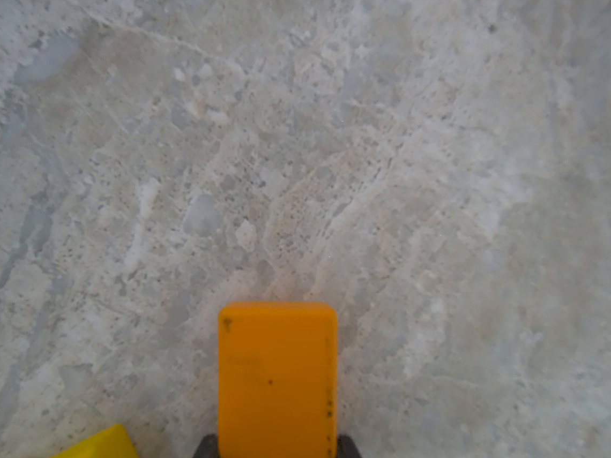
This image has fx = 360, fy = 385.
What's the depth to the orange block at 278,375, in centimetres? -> 8.1 cm
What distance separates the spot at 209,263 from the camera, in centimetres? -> 9.7 cm
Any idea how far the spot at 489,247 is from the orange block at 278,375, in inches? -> 2.6 in
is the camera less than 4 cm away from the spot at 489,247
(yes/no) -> no
